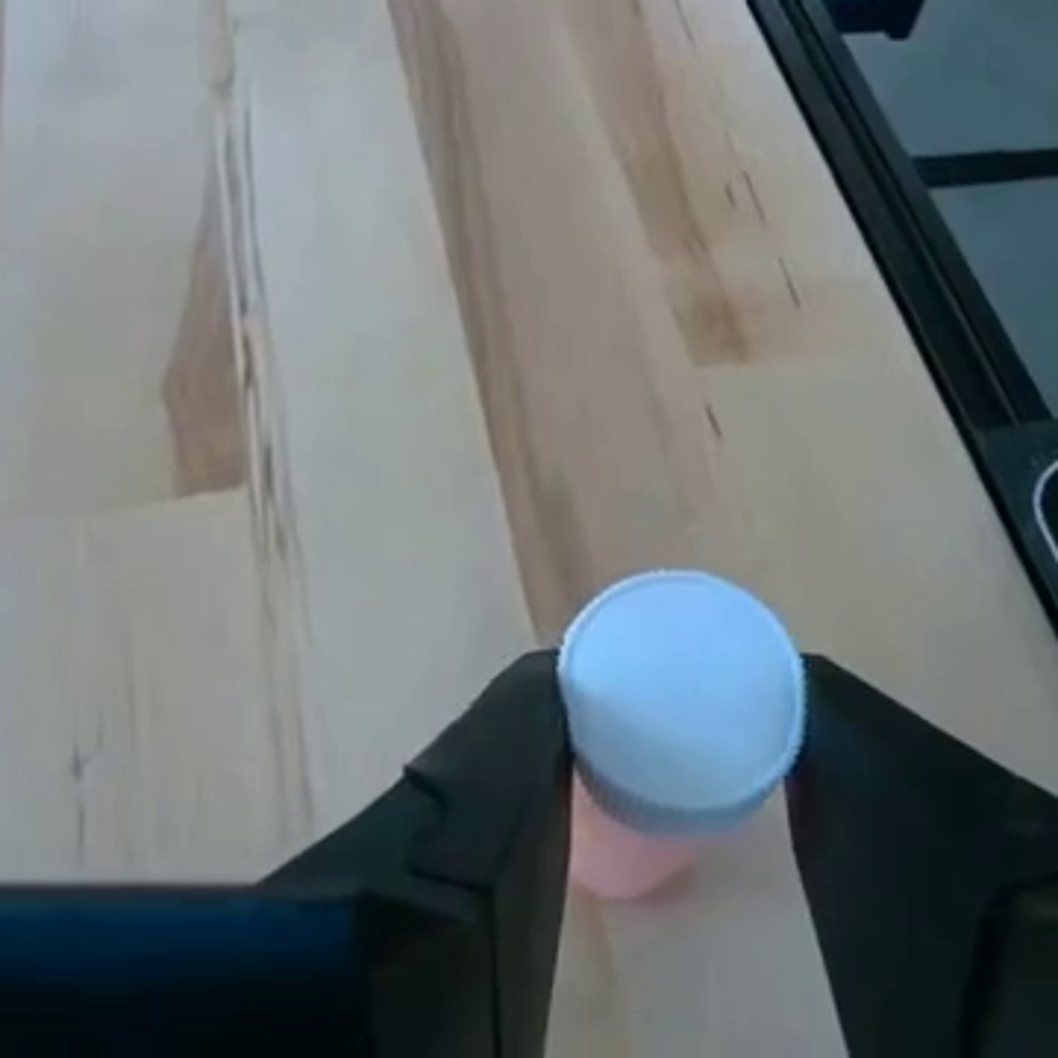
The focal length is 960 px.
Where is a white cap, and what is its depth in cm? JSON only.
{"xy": [680, 662], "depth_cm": 9.8}
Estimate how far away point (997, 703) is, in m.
0.169
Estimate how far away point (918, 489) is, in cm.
18.9
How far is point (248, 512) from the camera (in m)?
0.169
